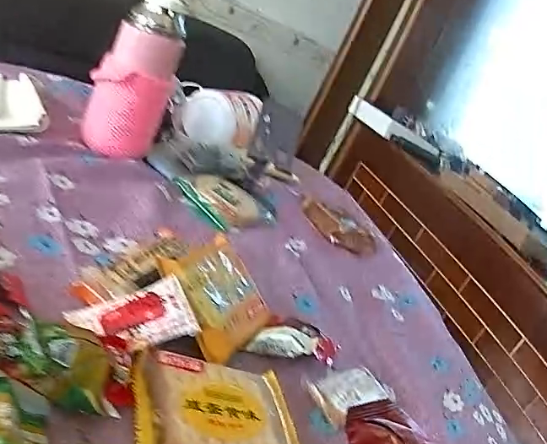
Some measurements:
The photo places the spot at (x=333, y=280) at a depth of 54.6cm.
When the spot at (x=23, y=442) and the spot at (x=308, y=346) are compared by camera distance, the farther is the spot at (x=308, y=346).
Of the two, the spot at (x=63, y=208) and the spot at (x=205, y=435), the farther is the spot at (x=63, y=208).
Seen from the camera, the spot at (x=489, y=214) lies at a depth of 117.8cm.
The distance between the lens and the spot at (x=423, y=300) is 62.3cm.
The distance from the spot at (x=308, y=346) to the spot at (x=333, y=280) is 19.5cm.
